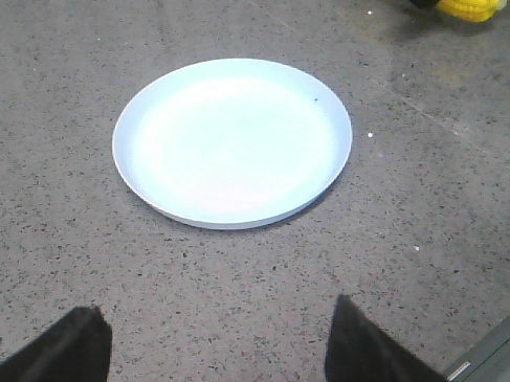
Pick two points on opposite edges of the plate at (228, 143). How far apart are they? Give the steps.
Actual size ≈ 18.2 cm
Edges: (112, 143), (350, 143)
Size in the image = 350 − 112 = 238 px
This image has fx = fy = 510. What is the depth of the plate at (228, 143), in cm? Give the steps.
Depth = focal length × actual size / size in the image = 510 × 18.2 / 238 = 39.0 cm
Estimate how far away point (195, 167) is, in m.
0.40
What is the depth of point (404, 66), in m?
0.47
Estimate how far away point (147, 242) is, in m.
0.36
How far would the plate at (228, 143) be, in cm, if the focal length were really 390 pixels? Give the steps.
Depth = focal length × actual size / size in the image = 390 × 18.2 / 238 = 29.8 cm
